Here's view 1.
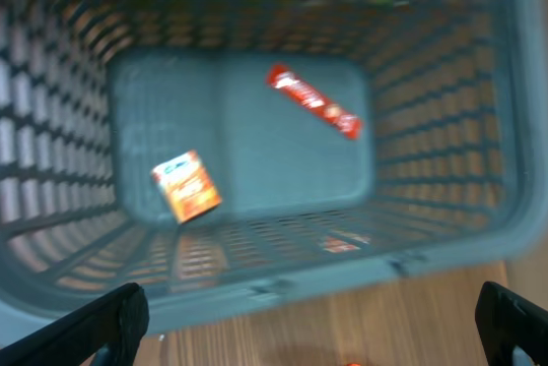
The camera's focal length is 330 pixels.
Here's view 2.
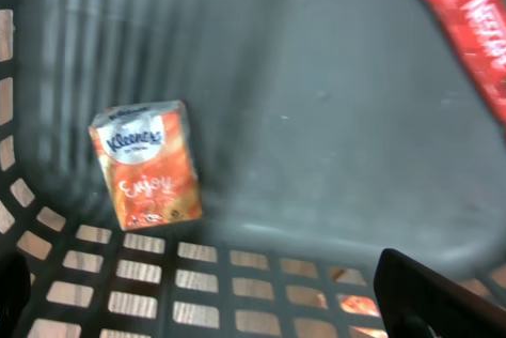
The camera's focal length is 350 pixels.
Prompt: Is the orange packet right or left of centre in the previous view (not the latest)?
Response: left

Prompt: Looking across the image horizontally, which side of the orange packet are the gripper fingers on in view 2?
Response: right

